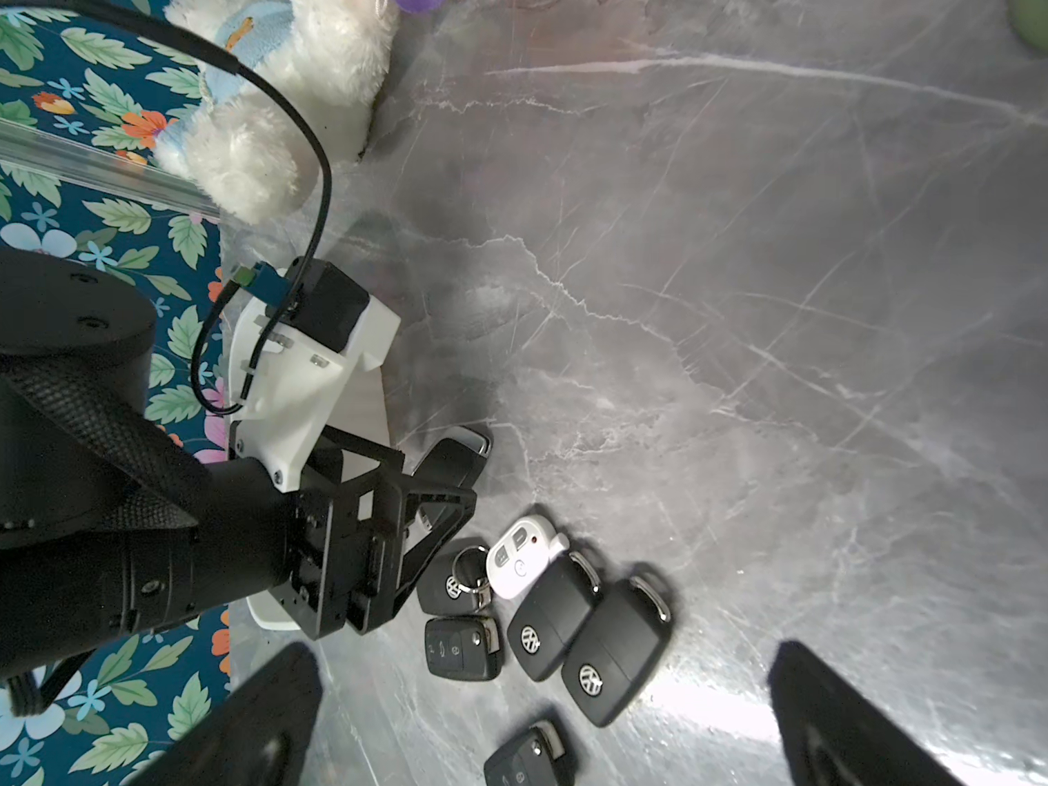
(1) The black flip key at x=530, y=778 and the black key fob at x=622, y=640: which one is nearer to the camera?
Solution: the black key fob
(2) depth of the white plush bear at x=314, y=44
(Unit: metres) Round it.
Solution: about 0.29 metres
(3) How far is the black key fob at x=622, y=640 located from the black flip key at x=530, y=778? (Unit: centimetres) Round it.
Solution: about 10 centimetres
